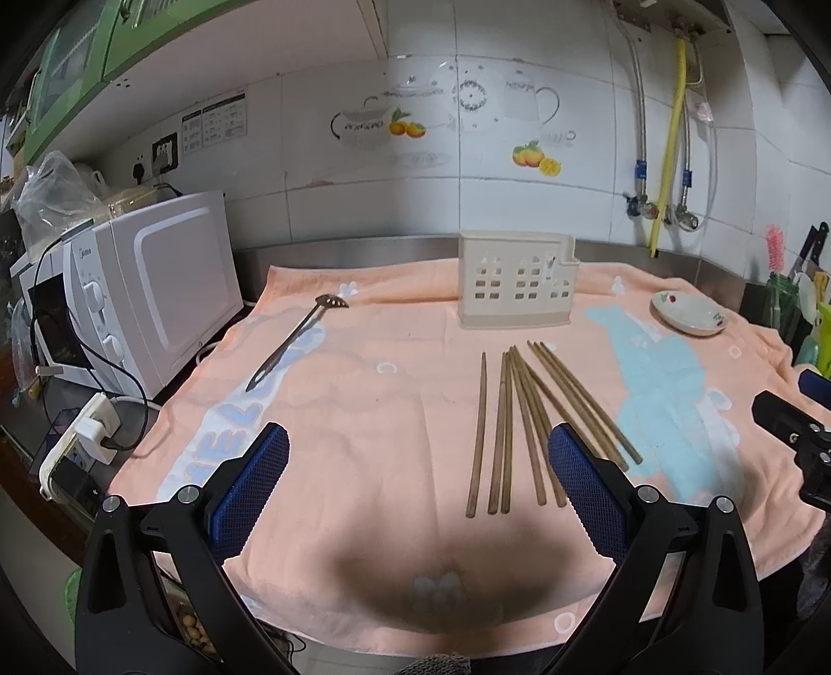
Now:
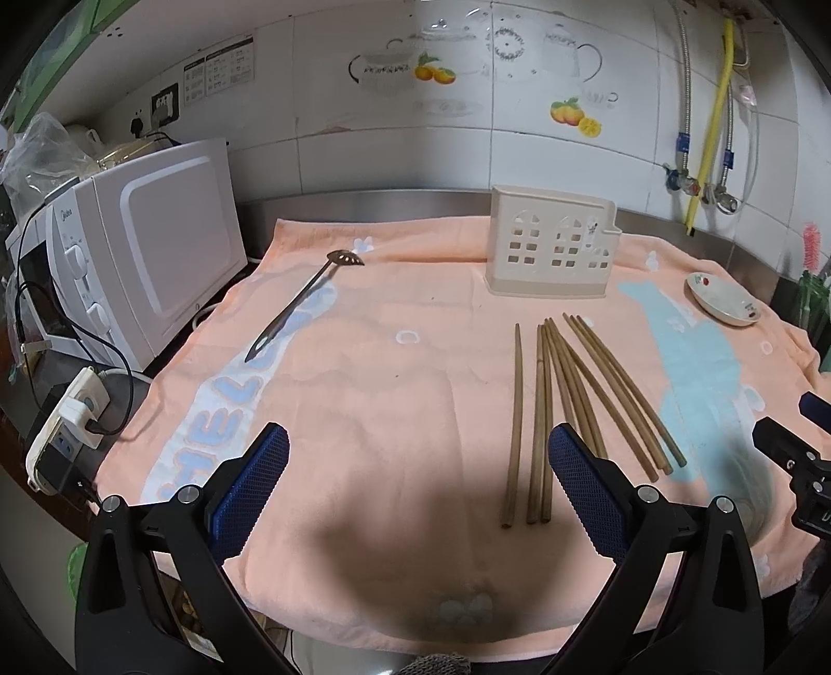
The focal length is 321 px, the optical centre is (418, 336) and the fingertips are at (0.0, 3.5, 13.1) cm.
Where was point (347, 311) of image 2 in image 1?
[334, 347]
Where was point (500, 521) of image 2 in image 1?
[465, 512]
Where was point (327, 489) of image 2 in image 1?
[318, 492]
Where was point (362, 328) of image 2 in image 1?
[347, 362]
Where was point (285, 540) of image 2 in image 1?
[282, 535]
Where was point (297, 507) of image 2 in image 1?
[292, 508]
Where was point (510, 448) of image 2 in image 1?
[474, 454]
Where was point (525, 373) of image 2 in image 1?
[489, 393]
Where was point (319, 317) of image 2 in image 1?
[310, 353]
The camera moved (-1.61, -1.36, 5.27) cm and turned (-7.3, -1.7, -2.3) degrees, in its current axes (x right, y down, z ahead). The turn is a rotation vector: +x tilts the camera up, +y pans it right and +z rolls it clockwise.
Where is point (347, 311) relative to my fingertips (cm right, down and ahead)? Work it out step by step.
Same point in image 1: (334, 347)
Lens distortion: small
With the camera's turn undone = (334, 347) rotated by (7.3, 1.7, 2.3) degrees = (344, 303)
Disparity in y = 303 − 311 = -8 px, too small to triangulate
Depth by eye ≈ 37.2 cm
Right of the camera ≈ -8.4 cm
Down from the camera ≈ -2.9 cm
Offset = (right, down, depth) − fingertips = (-8.4, -2.9, 37.2) − (0.0, 3.5, 13.1) = (-8.4, -6.4, 24.1) cm
Between the fingers? no
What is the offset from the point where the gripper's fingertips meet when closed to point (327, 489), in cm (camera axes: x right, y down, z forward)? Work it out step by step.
Same point in image 1: (318, 492)
Lens distortion: large, but it mostly cancels out here
With the camera's turn undone = (318, 492) rotated by (7.3, 1.7, 2.3) degrees = (328, 439)
Disparity in y = 439 − 489 = -50 px
Pixels from centre = 439 − 336 = 103 px
Depth = (focal length × move down − pixels from centre × move ahead) / disparity = (321 × (-1.36) − 103 × 5.27) / (-50) = (-436.56 − 542.81) / (-50) = -979.37 / (-50) = 19.6 cm
Right of the camera ≈ -6.2 cm
Down from the camera ≈ 10.6 cm
Offset = (right, down, depth) − fingertips = (-6.2, 10.6, 19.6) − (0.0, 3.5, 13.1) = (-6.2, 7.1, 6.5) cm
Between the fingers? no
